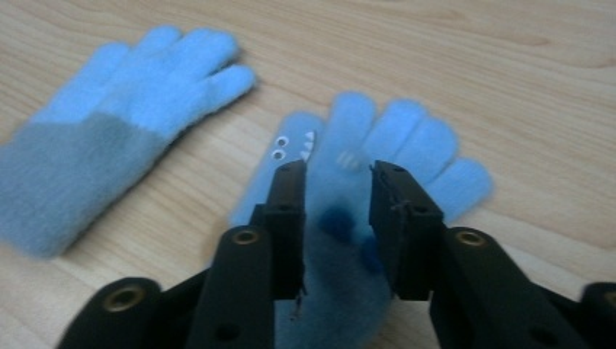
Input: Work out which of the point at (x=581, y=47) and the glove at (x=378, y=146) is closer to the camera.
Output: The glove at (x=378, y=146).
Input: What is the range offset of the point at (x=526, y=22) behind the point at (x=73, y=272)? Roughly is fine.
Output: Roughly 2 inches.
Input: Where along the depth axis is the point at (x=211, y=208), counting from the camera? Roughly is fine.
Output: Roughly 5 inches.
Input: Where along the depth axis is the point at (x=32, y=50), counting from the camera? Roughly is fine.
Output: Roughly 7 inches.
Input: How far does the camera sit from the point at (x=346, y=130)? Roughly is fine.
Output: Roughly 5 inches.
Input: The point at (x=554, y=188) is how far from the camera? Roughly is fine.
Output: Roughly 5 inches.
